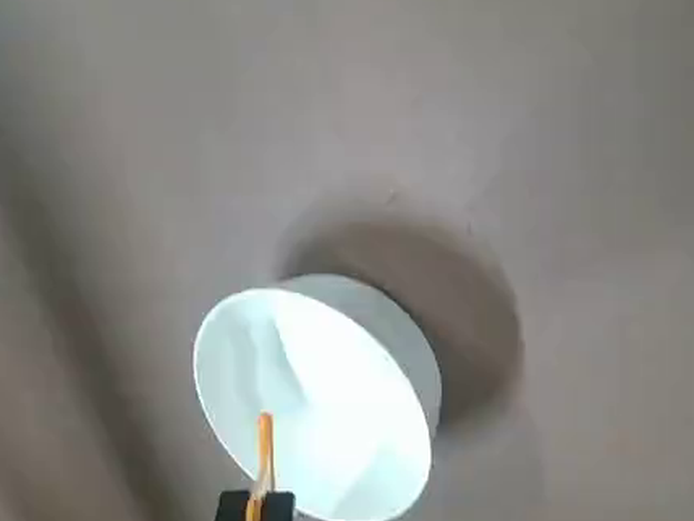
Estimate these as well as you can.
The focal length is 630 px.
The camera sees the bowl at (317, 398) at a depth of 31 cm.
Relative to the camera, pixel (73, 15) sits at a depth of 30 cm.
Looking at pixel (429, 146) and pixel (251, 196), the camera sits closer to pixel (429, 146).
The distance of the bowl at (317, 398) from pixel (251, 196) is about 11 cm.
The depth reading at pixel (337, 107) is 26 cm.
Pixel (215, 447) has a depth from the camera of 38 cm.
